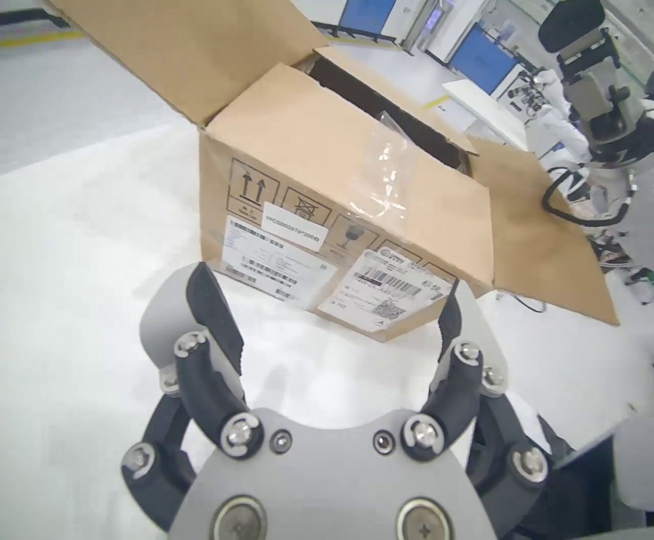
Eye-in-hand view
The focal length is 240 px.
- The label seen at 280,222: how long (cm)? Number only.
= 5.0
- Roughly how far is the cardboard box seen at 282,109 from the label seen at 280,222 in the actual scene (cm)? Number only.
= 8.4
